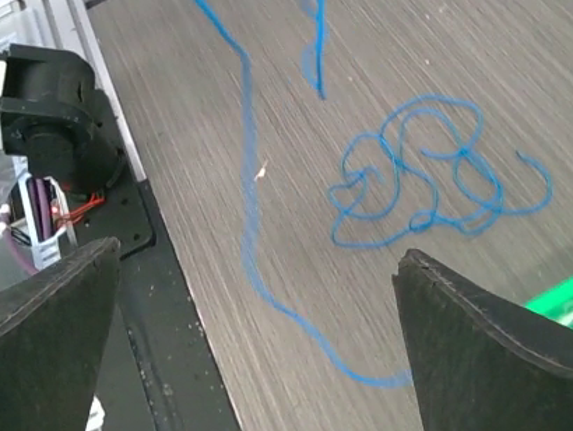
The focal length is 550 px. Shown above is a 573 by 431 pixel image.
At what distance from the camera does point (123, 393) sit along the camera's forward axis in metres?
0.436

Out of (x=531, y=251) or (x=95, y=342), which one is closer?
(x=95, y=342)

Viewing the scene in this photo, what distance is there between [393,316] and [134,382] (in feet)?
0.691

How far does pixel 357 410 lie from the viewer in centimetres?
40.2

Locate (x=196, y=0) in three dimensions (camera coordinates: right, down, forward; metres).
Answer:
(-0.102, -0.242, 0.602)

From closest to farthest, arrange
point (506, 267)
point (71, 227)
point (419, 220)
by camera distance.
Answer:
point (506, 267), point (419, 220), point (71, 227)

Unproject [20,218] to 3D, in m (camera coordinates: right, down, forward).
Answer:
(-0.263, 0.003, 0.530)

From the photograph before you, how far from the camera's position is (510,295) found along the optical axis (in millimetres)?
413

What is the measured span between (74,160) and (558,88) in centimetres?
41.4

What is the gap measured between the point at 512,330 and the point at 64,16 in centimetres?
67.8

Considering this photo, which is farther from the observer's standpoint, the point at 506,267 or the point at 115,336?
the point at 115,336

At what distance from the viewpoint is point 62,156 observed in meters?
0.424

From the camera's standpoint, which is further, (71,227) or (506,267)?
(71,227)

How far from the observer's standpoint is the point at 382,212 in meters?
0.459

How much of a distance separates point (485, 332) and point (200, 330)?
14.85 inches

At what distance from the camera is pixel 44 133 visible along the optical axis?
0.399 metres

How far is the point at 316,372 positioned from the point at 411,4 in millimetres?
366

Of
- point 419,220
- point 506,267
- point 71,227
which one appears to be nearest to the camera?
point 506,267

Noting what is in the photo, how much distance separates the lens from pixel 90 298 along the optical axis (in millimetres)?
126

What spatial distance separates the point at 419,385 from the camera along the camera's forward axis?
130 mm

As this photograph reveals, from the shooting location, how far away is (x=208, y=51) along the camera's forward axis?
0.570m

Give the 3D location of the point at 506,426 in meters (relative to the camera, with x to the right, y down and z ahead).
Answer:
(0.033, 0.032, 0.086)

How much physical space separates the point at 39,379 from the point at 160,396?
356 millimetres
